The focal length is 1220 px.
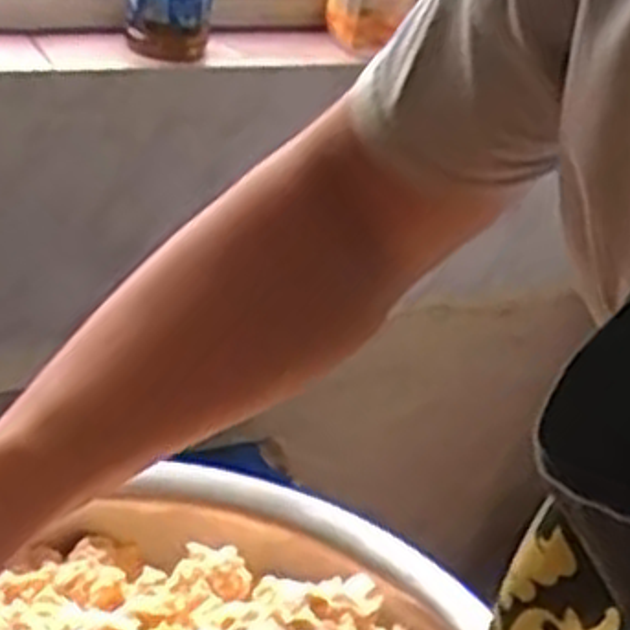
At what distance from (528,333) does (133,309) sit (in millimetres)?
987

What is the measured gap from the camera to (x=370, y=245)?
488 mm

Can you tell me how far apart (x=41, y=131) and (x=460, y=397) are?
0.594 metres

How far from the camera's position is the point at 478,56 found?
0.426m

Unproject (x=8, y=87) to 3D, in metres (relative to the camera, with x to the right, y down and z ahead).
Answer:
(-0.275, -0.204, 1.079)

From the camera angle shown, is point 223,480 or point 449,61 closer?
point 449,61

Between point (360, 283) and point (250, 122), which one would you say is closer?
point (360, 283)

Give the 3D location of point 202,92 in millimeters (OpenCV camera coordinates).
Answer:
(-109, -215, 1177)

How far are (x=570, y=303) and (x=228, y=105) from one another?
19.24 inches

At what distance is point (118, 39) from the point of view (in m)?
1.197

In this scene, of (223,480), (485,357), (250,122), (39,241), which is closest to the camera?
(223,480)

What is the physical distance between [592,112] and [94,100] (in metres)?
0.805

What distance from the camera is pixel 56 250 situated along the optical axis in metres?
1.116

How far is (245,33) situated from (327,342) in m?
0.772

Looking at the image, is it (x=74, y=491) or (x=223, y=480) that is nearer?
(x=74, y=491)

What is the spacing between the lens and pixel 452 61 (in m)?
0.439

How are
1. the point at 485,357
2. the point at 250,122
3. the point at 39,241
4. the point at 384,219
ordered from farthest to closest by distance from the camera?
the point at 485,357
the point at 250,122
the point at 39,241
the point at 384,219

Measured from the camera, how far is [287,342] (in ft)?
1.643

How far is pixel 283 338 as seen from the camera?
0.500 m

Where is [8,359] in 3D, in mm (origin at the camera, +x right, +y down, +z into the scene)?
(-308, 44, 1211)

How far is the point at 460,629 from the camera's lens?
2.361 ft

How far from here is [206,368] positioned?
49.9 cm

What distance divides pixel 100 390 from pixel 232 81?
2.460ft
